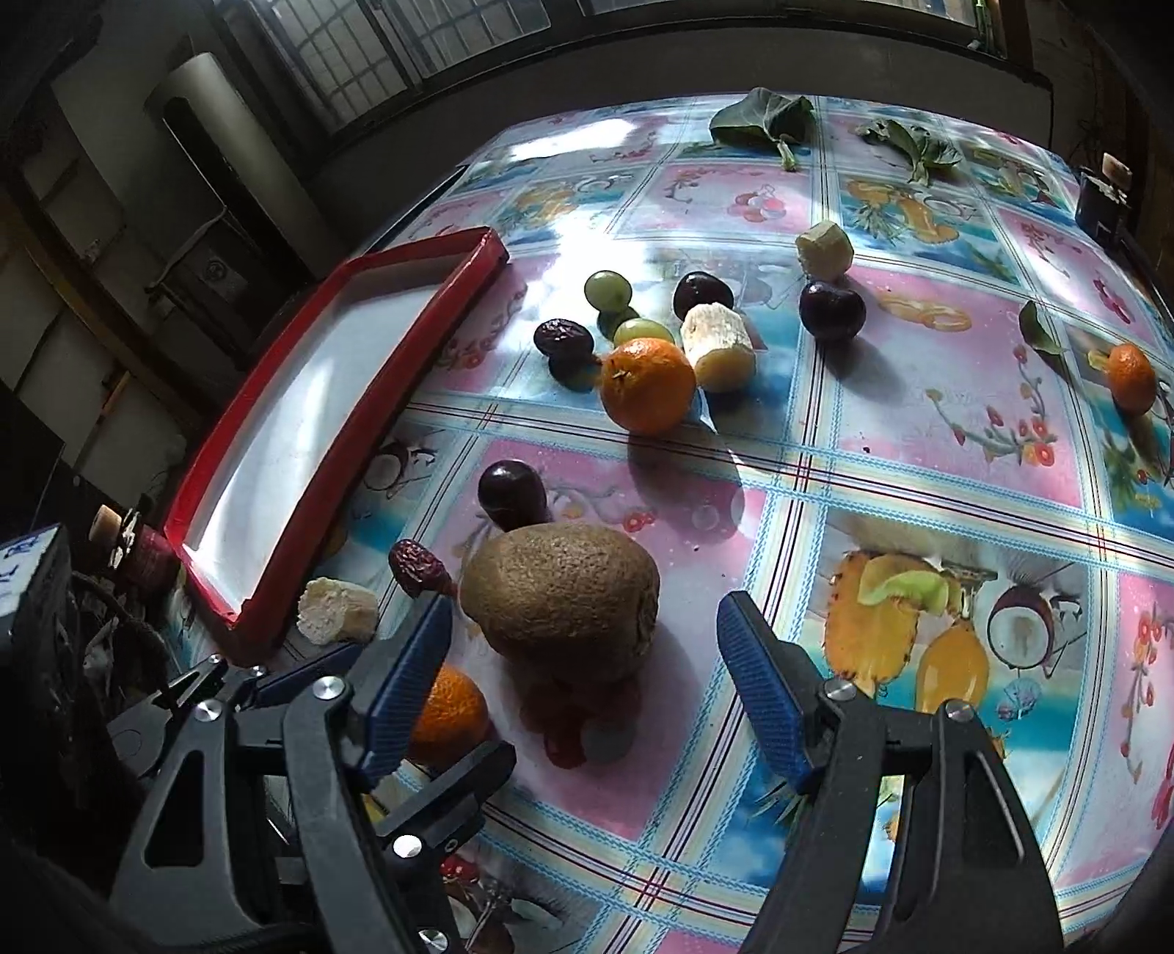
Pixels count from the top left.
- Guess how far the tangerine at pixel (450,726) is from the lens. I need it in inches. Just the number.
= 4.6
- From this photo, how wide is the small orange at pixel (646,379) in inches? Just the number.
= 1.4
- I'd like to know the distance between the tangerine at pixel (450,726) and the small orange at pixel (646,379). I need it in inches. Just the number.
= 5.1
